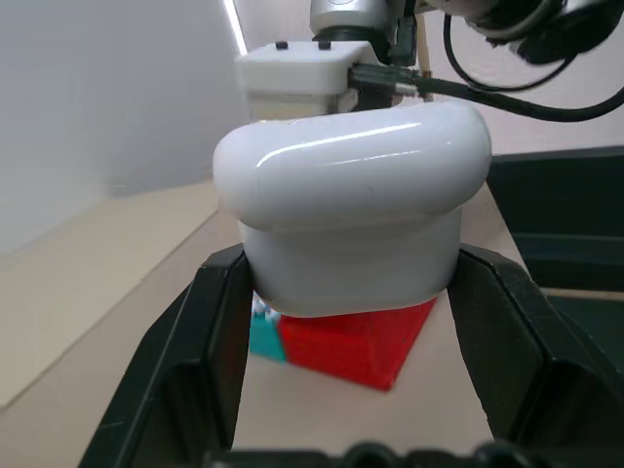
Q1. farther from camera: the spot at pixel [370, 272] or the spot at pixel [344, 80]?
A1. the spot at pixel [344, 80]

Q2. Quick sanity check: the spot at pixel [371, 222] more than 42mm out from the camera? Reply YES or NO.
A2. YES

Q3. Find the distance between the spot at pixel [280, 297] and the camera. Answer in millimeters.
A3. 90mm

Q4. Find the distance between the spot at pixel [202, 331] and the camera. Answer in millimeters.
A4. 63mm

Q5. How much distance separates the camera from the spot at pixel [269, 191], in millimeters?
A5. 67mm

Q6. Find the depth of the spot at pixel [426, 246]. Answer in millimeters.
A6. 81mm

